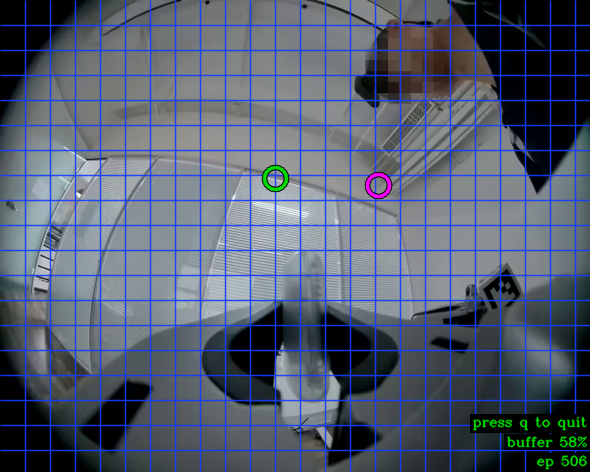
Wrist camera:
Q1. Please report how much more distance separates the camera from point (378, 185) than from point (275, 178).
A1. Around 0.55 m

